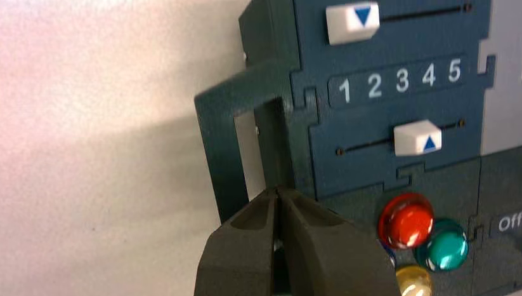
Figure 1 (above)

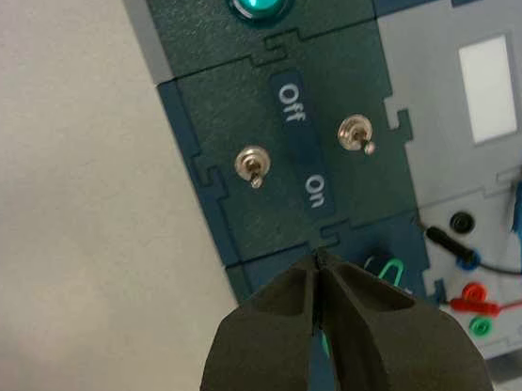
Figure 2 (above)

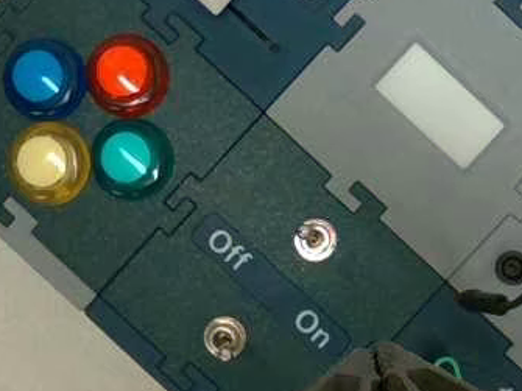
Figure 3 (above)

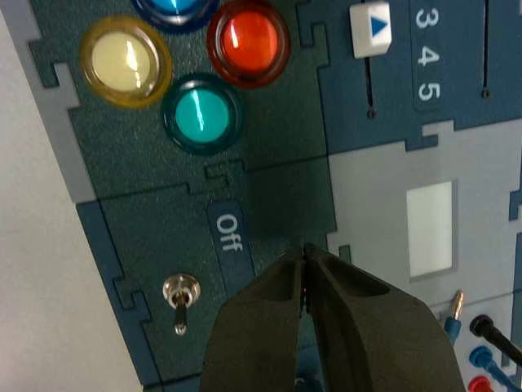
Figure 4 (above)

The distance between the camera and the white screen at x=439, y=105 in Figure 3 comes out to 26.0 cm.
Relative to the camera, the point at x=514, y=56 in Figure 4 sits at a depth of 14.7 cm.
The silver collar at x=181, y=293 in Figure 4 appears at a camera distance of 15.7 cm.
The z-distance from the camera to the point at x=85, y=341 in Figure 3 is 35.9 cm.
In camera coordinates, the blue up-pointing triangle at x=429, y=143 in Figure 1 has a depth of 12.4 cm.
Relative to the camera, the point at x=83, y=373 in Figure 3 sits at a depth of 35.9 cm.
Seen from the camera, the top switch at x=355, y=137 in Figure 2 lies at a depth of 19.7 cm.
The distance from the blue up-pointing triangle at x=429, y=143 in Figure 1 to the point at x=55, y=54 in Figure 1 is 21.2 cm.
